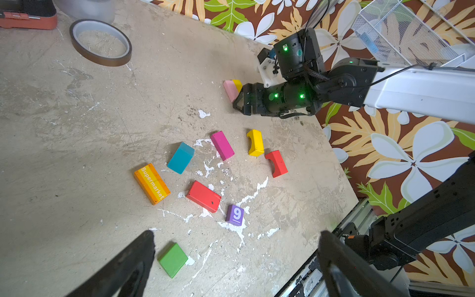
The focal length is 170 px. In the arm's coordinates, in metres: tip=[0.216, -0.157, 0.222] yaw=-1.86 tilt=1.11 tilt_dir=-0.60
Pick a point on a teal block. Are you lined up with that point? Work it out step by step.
Teal block: at (180, 160)
Going straight down, the gripper lands at: (159, 252)
Error right in the picture ≈ 0.003 m
Error up in the picture ≈ 0.134 m
Picture right, in the arm's axes = (cos(yaw), sin(yaw)) = (cos(-1.86), sin(-1.86)) = (-0.285, -0.958)
Picture up, in the arm's axes = (-sin(yaw), cos(yaw)) = (0.958, -0.285)
Move = error right · picture right + error up · picture up = 0.003 · (-0.285, -0.958) + 0.134 · (0.958, -0.285) = (0.128, -0.041) m
Goal = tip + move = (0.216, -0.157) + (0.128, -0.041) = (0.344, -0.198) m
Distance to move = √(0.128² + (-0.041)²) = 0.134 m
Lined up (within 0.02 m)? 0.134 ≥ 0.02, so no
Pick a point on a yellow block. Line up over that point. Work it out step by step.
Yellow block: at (151, 182)
Going straight down, the gripper lands at: (159, 252)
Error right in the picture ≈ -0.036 m
Error up in the picture ≈ 0.088 m
Picture right, in the arm's axes = (cos(yaw), sin(yaw)) = (cos(-1.86), sin(-1.86)) = (-0.285, -0.958)
Picture up, in the arm's axes = (-sin(yaw), cos(yaw)) = (0.958, -0.285)
Move = error right · picture right + error up · picture up = -0.036 · (-0.285, -0.958) + 0.088 · (0.958, -0.285) = (0.095, 0.009) m
Goal = tip + move = (0.216, -0.157) + (0.095, 0.009) = (0.311, -0.148) m
Distance to move = √(0.095² + 0.009²) = 0.095 m
Lined up already (within 0.02 m)? 0.095 ≥ 0.02, so no
